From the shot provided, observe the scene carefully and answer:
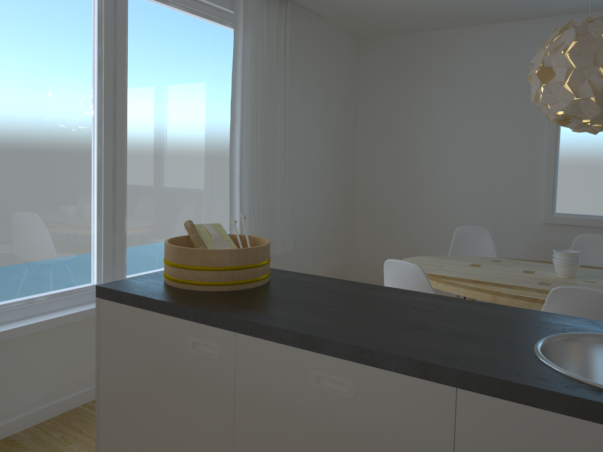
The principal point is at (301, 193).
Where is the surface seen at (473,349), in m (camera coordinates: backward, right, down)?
(-1.22, 0.40, 0.37)

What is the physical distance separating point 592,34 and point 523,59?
209cm

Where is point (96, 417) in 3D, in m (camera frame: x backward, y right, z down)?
(-1.76, -0.69, 0.76)

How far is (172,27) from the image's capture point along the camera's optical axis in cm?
344

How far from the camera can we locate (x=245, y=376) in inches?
55.4

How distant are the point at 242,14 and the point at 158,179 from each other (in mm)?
1370

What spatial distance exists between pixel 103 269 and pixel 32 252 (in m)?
0.44

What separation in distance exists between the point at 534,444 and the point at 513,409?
7 cm

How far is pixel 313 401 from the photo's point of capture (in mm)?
1294

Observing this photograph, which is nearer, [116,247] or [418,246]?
[116,247]

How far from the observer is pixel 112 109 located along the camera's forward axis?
9.97 ft

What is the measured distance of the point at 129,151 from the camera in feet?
10.5

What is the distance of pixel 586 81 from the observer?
2681 mm

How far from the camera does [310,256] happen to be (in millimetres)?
4916

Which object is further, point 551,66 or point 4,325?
point 551,66

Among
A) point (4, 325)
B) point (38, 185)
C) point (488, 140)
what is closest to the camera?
point (4, 325)

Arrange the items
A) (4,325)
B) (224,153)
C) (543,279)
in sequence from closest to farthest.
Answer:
(4,325) → (543,279) → (224,153)

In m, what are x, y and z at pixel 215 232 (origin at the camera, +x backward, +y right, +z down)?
(-2.01, -0.33, 0.15)

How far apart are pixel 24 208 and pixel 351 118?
354 centimetres

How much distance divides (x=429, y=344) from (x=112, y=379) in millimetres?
1065

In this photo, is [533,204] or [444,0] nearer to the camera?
[444,0]

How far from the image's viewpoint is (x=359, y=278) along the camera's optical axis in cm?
565

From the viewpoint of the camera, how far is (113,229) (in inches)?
123
